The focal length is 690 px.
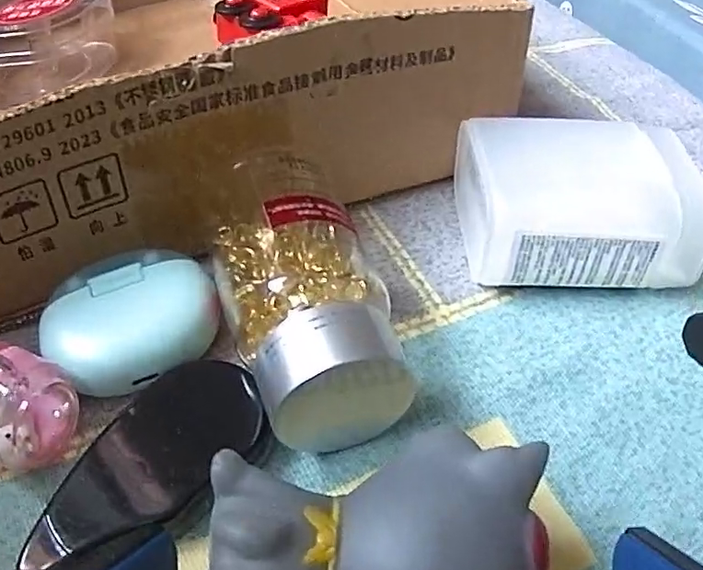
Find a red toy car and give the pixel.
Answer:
(270,7)

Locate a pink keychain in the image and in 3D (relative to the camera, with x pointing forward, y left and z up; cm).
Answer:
(4, 403), at (17.2, 9.7, -3.0)

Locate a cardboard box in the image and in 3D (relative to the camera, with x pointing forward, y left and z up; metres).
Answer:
(183, 122), at (0.204, 0.052, 0.051)

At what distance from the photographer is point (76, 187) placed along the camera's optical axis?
200mm

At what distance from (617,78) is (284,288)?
0.269m

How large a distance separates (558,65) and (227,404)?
28.0 centimetres

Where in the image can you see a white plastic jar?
(579, 214)

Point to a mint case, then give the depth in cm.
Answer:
(128, 320), 19.7 cm

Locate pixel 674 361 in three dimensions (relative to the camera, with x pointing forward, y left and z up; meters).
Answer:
(0.213, -0.109, -0.024)

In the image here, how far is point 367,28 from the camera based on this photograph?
21.0 cm

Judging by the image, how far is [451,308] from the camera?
0.229 metres

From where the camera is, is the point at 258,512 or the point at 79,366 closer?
the point at 258,512

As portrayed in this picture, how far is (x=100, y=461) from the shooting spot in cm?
17.5

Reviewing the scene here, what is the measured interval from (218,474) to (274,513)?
14mm

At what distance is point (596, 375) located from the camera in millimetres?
209

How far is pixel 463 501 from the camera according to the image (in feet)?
0.437

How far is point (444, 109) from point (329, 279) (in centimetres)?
9.7

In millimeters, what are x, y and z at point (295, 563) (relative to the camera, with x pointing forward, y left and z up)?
(128, 12, -55)

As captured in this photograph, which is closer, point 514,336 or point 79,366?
point 79,366

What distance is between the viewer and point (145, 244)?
0.227 meters

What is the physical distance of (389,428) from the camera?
0.638 feet

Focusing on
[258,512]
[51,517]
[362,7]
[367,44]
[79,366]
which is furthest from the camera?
[362,7]
